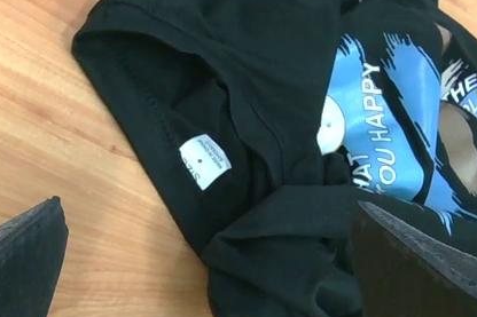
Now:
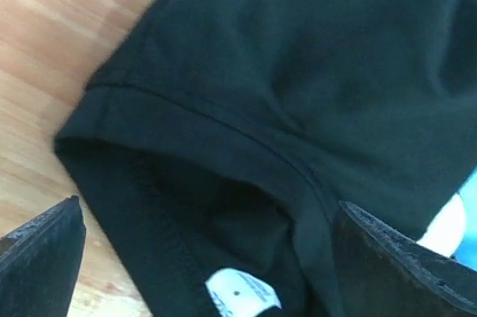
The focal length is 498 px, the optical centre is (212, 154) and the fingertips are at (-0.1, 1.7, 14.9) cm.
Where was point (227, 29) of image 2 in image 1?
out of view
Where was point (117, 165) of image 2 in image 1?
[112, 59]
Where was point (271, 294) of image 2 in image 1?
[223, 159]
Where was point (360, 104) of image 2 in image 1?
[253, 19]
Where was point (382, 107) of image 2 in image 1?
[266, 16]
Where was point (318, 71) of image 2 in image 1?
[225, 2]
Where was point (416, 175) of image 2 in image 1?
[298, 67]
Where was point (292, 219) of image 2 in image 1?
[228, 92]
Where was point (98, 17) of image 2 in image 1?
out of view
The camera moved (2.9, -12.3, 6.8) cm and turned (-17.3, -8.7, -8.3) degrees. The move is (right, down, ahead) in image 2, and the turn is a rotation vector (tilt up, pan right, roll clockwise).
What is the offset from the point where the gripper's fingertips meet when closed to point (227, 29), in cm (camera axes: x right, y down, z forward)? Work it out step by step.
Same point in image 1: out of view, so can't triangulate
Depth ≈ 14.2 cm
Right of the camera = (x − centre x) × depth ÷ focal length = (227 − 212) × 14.2 ÷ 498 = 0.4 cm
Down from the camera = (y − centre y) × depth ÷ focal length = (29 − 154) × 14.2 ÷ 498 = -3.6 cm
From the fingertips = (right, down, depth) − fingertips = (0.4, -3.6, 14.2) − (-0.1, 1.7, 14.9) = (0.5, -5.3, -0.7) cm
Between the fingers? no
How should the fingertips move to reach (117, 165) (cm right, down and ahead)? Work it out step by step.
Same point in image 1: (112, 59)
Lens distortion: small
With the camera's turn undone = (112, 59) rotated by (17.3, 8.7, 8.3) degrees = (210, -118)
Shift in y = -118 − 165 = -283 px
Pixels from centre = -118 − 154 = -272 px
Depth = (focal length × move down − pixels from centre × move ahead) ÷ shift = (498 × (-12.3) − (-272) × 6.8) ÷ (-283) = (-6125.4 − (-1849.6)) ÷ (-283) = -4275.8 ÷ (-283) = 15.1 cm
Right of the camera = (x − centre x) × depth ÷ focal length = (117 − 212) × 15.1 ÷ 498 = -2.9 cm
Down from the camera = (y − centre y) × depth ÷ focal length = (165 − 154) × 15.1 ÷ 498 = 0.3 cm
From the fingertips = (right, down, depth) − fingertips = (-2.9, 0.3, 15.1) − (-0.1, 1.7, 14.9) = (-2.8, -1.4, 0.2) cm
Between the fingers? maybe
